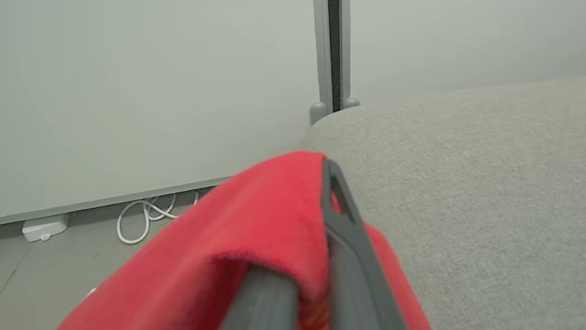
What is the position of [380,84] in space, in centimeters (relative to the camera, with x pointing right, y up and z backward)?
(20.1, 18.7, -77.8)

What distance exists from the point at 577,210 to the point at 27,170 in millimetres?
956

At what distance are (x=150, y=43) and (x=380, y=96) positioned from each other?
502 millimetres

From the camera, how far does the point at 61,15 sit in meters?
0.612

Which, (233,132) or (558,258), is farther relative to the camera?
(233,132)

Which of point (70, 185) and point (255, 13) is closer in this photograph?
point (255, 13)

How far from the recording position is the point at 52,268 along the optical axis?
0.778 meters

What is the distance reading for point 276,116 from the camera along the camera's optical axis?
786 mm

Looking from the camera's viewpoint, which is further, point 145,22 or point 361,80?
point 361,80

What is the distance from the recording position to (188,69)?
0.698 metres

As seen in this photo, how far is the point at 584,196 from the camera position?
0.274 meters

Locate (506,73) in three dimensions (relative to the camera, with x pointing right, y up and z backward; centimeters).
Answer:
(52.8, 22.7, -80.0)

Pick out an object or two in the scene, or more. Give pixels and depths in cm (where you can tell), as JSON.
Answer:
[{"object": "red cloth", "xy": [209, 282]}, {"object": "seat", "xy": [573, 182], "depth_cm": 29.0}]

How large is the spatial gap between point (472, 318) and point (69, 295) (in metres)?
0.769

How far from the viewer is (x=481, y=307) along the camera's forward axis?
22.0cm

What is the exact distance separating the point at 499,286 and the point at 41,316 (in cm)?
79.5

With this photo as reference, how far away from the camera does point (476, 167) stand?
1.079 ft

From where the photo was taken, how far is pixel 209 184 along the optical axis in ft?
2.805
